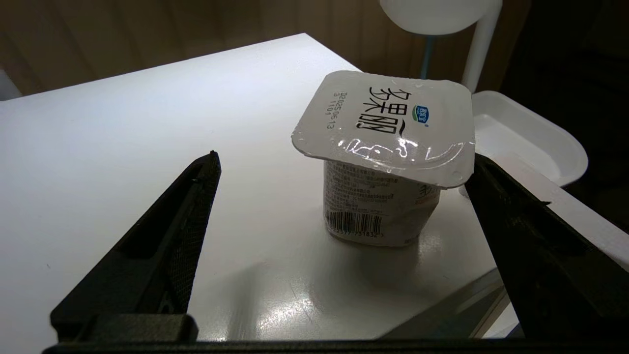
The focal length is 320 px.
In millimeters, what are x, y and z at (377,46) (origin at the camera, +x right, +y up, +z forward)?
(150, 313, 757)

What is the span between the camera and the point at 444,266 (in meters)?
0.148

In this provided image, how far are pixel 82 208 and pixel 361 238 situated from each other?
0.534 ft

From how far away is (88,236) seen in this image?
170mm

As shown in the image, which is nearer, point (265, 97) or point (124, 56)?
point (265, 97)

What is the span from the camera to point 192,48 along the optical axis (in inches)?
22.40

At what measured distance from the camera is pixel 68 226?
175 mm

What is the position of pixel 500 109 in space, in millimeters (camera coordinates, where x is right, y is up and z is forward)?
(370, 135, 622)

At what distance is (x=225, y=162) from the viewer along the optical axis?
8.31 inches

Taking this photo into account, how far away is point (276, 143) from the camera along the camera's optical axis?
0.226 m

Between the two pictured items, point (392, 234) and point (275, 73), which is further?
point (275, 73)

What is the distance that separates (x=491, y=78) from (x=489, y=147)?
0.614 metres

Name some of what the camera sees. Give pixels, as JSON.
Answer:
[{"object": "cup", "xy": [387, 162]}]

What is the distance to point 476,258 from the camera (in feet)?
0.489

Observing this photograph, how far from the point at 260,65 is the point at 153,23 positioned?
0.315m

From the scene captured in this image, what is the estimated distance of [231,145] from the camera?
22.7 cm

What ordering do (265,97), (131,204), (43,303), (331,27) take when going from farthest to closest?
1. (331,27)
2. (265,97)
3. (131,204)
4. (43,303)

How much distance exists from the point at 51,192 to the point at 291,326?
17.6 centimetres
